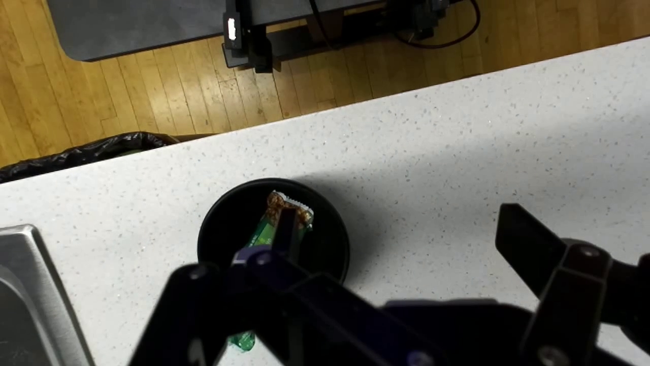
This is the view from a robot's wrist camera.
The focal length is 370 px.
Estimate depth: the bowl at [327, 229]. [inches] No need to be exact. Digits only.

12

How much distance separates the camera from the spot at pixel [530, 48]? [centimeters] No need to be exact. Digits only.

107

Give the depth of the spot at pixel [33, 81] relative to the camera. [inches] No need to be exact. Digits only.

44

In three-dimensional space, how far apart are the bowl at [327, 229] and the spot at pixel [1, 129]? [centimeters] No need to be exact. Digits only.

133

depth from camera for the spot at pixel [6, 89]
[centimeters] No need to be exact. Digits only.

112

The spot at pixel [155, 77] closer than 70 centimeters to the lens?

Nope

